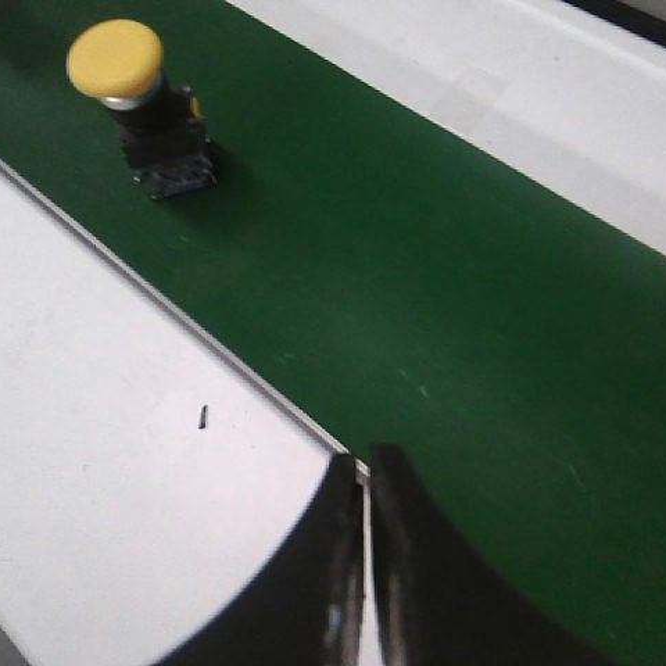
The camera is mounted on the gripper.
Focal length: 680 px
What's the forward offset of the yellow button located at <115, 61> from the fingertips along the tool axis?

18.3 cm

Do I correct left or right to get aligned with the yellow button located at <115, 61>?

Left

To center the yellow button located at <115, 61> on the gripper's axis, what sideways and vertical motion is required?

9.8 cm to the left; 7.0 cm up

